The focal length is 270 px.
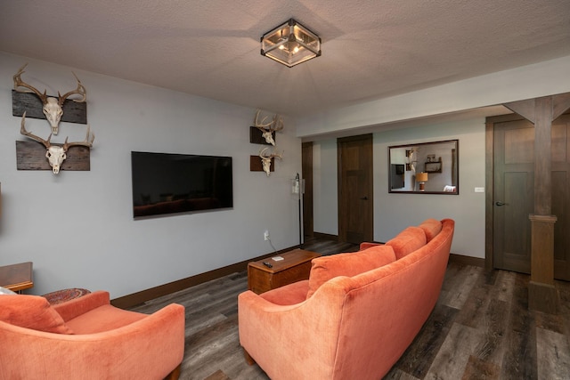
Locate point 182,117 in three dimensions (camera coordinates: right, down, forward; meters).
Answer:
(-1.29, -0.91, 3.34)

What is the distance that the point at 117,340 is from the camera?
1341 millimetres

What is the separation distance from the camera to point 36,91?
2.30m

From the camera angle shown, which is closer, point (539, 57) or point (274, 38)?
point (274, 38)

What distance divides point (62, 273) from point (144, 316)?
4.50ft

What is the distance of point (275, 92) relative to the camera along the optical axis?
3387 mm

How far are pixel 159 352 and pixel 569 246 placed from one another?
4.73 m

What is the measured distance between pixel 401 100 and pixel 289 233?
2747mm

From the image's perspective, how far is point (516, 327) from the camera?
2.38 m

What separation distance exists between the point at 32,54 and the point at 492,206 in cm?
562

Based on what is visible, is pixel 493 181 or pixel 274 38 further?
pixel 493 181

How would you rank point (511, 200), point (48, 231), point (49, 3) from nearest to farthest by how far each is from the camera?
point (49, 3) < point (48, 231) < point (511, 200)

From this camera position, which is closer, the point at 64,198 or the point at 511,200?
the point at 64,198

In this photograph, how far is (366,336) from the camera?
4.41 feet

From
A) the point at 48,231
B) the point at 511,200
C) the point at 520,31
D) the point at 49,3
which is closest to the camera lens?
the point at 49,3

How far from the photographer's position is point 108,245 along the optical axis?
9.14ft

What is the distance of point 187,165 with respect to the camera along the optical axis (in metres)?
3.31

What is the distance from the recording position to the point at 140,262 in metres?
3.01

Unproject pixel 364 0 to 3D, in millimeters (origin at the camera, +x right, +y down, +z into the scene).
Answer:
(501, -1193, 1673)

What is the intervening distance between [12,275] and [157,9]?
213cm

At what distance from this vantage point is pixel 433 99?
3338 millimetres

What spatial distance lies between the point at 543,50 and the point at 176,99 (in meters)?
3.78

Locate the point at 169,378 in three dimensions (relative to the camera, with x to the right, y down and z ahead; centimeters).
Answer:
(-77, 126, 177)
